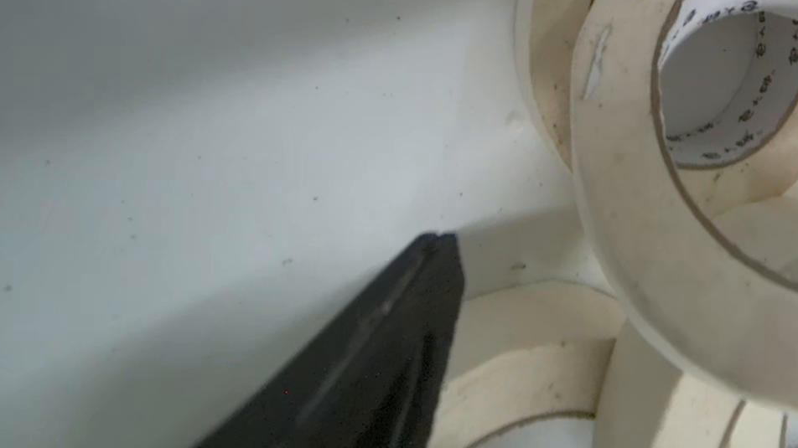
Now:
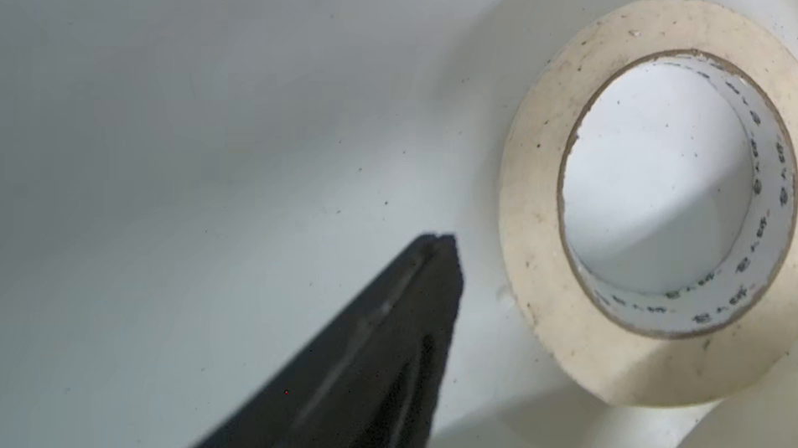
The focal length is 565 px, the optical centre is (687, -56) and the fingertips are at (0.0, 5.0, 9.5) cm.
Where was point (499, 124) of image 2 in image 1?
out of view
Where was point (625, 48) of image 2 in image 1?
out of view
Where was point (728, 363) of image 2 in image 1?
[736, 190]
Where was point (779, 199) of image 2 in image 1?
[789, 58]
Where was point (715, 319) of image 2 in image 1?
[724, 157]
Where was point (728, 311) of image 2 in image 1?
[737, 152]
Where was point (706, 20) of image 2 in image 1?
out of view
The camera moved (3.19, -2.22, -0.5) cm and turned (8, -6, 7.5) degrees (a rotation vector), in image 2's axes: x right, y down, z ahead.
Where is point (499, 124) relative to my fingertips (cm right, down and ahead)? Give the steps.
Match in image 1: out of view, so can't triangulate
Estimated depth ≈ 19.8 cm
Right of the camera ≈ -6.6 cm
Down from the camera ≈ 5.9 cm
Offset = (right, down, depth) - fingertips = (-6.6, 5.9, 19.8) - (0.0, 5.0, 9.5) = (-6.6, 0.9, 10.3) cm
If I closed now, would that point be between the fingertips? no
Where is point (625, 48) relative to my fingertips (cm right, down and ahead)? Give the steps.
Match in image 1: out of view, so can't triangulate
Estimated depth ≈ 18.0 cm
Right of the camera ≈ -2.0 cm
Down from the camera ≈ 3.1 cm
Offset = (right, down, depth) - fingertips = (-2.0, 3.1, 18.0) - (0.0, 5.0, 9.5) = (-2.0, -1.9, 8.5) cm
If I closed now, would that point be between the fingertips? no
